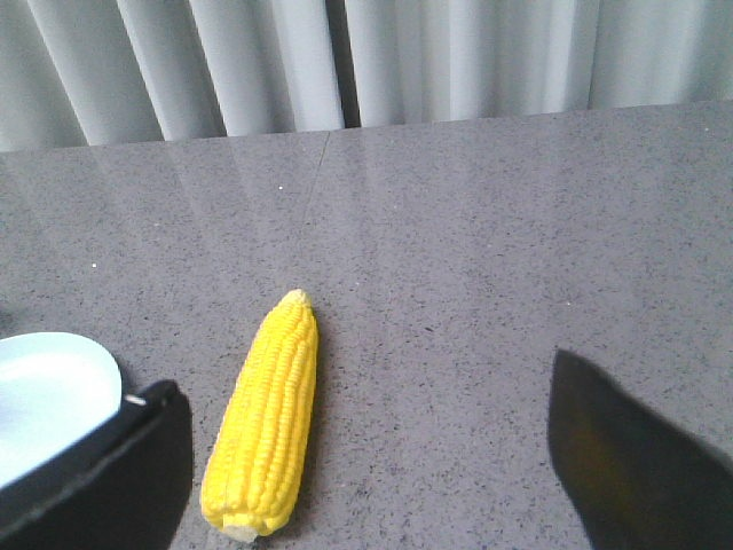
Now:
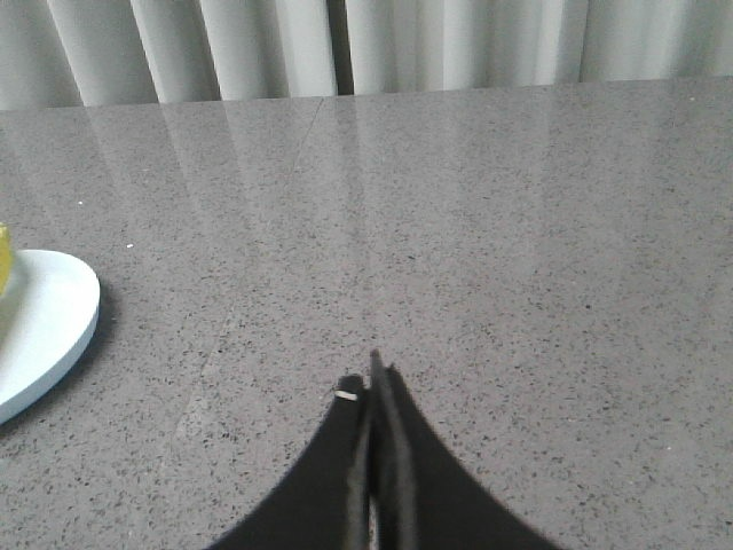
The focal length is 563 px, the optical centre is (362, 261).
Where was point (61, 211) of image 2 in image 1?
[75, 276]
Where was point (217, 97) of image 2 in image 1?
[222, 133]
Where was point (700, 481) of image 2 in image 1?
out of view
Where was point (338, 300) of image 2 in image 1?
[358, 383]
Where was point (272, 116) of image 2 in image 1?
[279, 155]
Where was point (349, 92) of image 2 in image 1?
[356, 124]
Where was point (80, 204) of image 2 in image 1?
[94, 267]
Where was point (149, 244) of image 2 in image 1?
[165, 316]
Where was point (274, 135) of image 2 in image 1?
[282, 179]
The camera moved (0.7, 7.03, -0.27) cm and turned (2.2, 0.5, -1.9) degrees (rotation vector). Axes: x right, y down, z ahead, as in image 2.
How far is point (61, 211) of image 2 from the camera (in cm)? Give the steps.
Match in image 1: (75, 276)
Lens distortion: small
Corrected for the turn = (75, 276) rotated by (-2.2, -0.5, 1.9) degrees = (68, 288)
Shift in y = 288 - 211 = 77 px
Pixels from centre = 288 - 261 = 27 px
Depth = (focal length * move down - pixels from centre * move ahead) / shift = (563 * 7.03 - 27 * (-0.27)) / 77 = (3957.89 - (-7.29)) / 77 = 3965.18 / 77 = 51.5 cm
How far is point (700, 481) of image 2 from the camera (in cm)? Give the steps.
Match in image 1: out of view, so can't triangulate
Depth by eye ~ 25.6 cm
